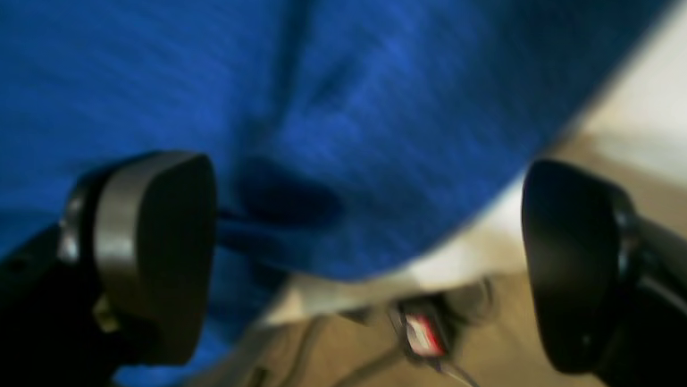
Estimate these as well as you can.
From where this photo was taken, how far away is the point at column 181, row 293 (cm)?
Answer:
8.7 cm
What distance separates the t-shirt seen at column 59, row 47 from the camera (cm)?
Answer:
16.3 cm
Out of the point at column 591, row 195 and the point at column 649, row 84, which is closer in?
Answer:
the point at column 591, row 195
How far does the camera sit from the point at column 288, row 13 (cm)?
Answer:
13.4 cm
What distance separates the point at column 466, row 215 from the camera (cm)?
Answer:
13.5 cm
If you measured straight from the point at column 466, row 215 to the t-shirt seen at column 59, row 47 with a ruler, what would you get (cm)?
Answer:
13.7 cm
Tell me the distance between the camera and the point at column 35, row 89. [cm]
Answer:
17.2 cm
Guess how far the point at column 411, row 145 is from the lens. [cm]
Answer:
13.0 cm
